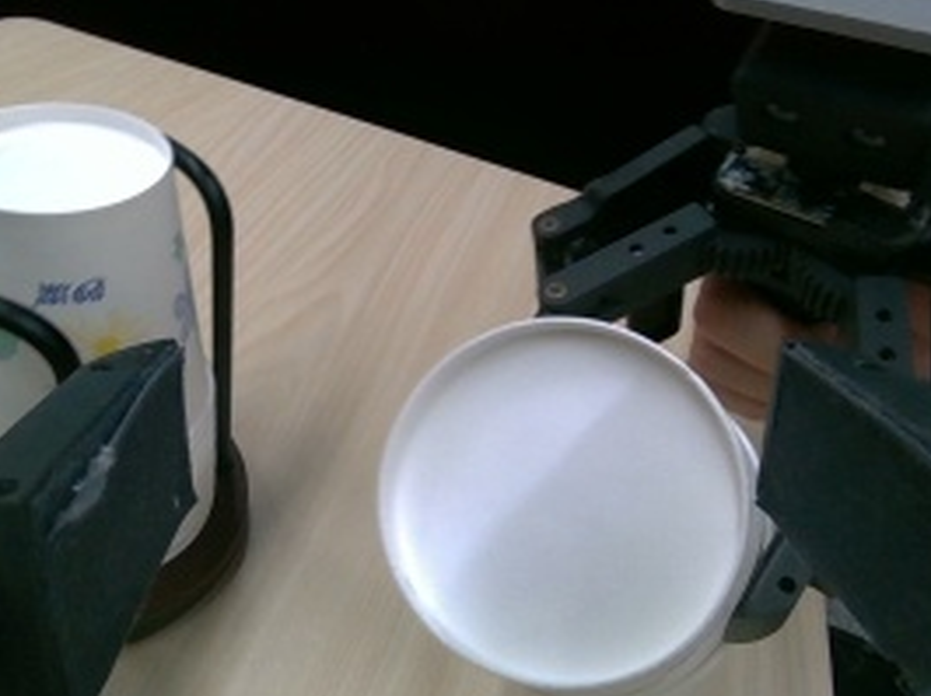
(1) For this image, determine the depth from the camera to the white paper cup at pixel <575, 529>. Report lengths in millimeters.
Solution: Its depth is about 110 mm.
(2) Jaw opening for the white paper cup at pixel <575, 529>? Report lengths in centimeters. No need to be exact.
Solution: Roughly 5 cm.
